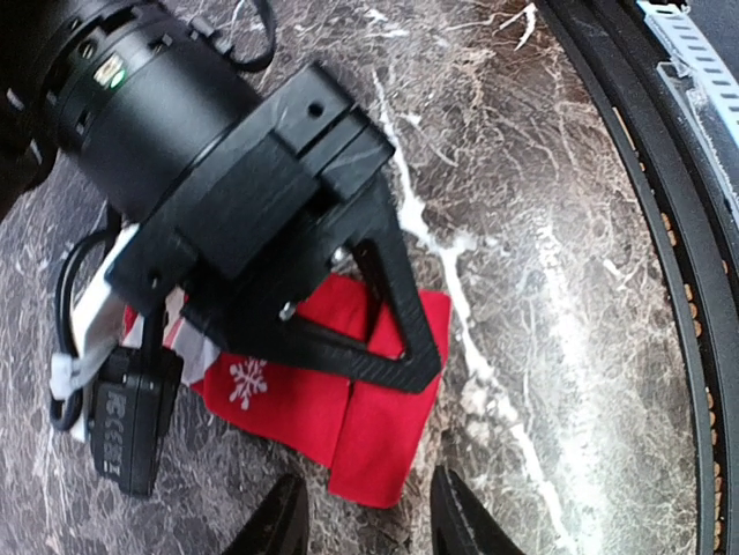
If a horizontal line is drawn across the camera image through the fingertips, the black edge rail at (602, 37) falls above it.
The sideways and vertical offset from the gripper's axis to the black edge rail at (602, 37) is 15cm right and 15cm up.
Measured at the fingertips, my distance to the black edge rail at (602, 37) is 28cm.
